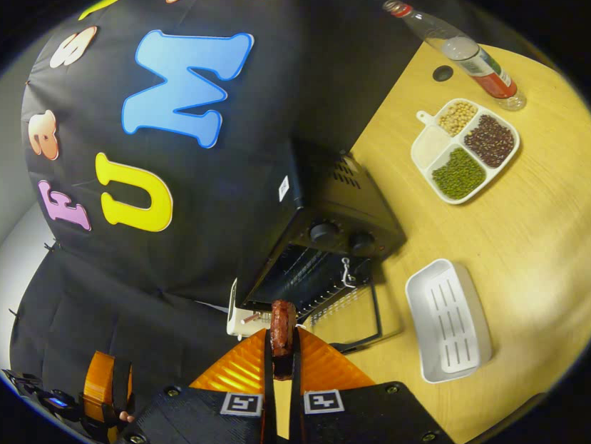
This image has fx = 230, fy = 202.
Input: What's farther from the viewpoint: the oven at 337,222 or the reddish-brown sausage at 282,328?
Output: Of the oven at 337,222 and the reddish-brown sausage at 282,328, the one with the larger depth is the oven.
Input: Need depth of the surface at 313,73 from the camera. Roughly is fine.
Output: In camera coordinates, the surface at 313,73 has a depth of 15 inches.
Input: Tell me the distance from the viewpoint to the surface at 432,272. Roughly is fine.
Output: In camera coordinates, the surface at 432,272 has a depth of 9 inches.
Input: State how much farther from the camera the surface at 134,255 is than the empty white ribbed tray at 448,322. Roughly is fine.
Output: Relative to the camera, the surface at 134,255 is deeper than the empty white ribbed tray at 448,322 by 24 inches.
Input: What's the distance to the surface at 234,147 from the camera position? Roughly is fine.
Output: The depth of the surface at 234,147 is 20 inches.
